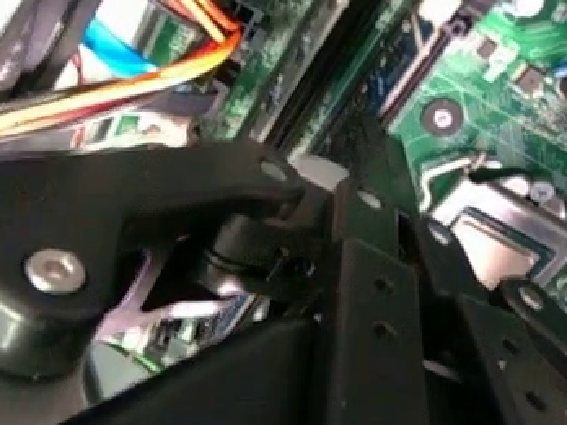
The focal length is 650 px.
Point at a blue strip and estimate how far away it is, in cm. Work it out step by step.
Location: (101, 43)
Opposite edges: (85, 31), (140, 74)
Size in pixels = sqrt((140 - 85)**2 + (74 - 31)**2) = 70 px
Physical size ~ 1.4 cm
Distance = focal length * physical size / size in pixels = 650 * 1.4 / 70 = 13.0 cm
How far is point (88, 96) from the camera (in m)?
0.135
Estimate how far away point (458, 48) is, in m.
0.173
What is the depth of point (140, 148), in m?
0.106
